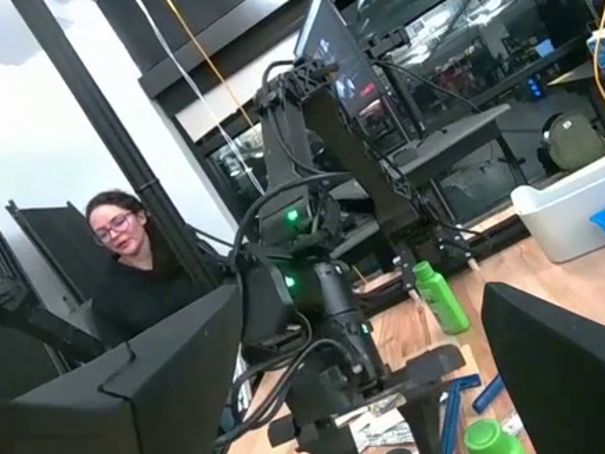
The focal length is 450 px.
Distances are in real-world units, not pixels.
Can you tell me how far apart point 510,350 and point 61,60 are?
820 mm

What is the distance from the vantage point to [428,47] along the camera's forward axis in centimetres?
347.8

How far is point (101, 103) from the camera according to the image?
2.450 ft

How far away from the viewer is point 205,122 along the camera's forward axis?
3640mm

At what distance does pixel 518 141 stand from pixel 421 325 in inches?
133.40

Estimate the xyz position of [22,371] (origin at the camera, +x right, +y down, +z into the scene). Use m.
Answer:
(-1.433, 0.743, 2.387)

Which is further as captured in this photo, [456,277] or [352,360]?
[456,277]

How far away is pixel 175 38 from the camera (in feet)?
11.569

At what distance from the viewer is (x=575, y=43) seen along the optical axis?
3.320 meters

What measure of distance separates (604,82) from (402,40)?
5.491 feet

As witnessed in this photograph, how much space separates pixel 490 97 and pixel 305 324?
11.837 feet

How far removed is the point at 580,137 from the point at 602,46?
142.3cm

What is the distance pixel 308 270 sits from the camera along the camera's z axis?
0.388 m

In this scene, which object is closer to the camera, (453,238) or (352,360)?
(352,360)

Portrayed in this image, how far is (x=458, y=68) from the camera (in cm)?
346.9

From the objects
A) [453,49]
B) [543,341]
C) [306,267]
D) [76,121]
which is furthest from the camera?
[453,49]

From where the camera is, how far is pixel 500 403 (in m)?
0.398

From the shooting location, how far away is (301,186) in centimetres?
44.1

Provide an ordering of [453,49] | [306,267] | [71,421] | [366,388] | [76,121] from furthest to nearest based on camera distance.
[453,49] > [76,121] > [306,267] > [366,388] > [71,421]

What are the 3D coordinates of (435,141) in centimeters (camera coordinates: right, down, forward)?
(41.3, -26.4, 137.3)

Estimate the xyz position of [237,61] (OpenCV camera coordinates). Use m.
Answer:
(-0.507, -1.304, 3.569)

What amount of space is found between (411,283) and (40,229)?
263.0cm

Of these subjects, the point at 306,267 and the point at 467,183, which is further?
the point at 467,183
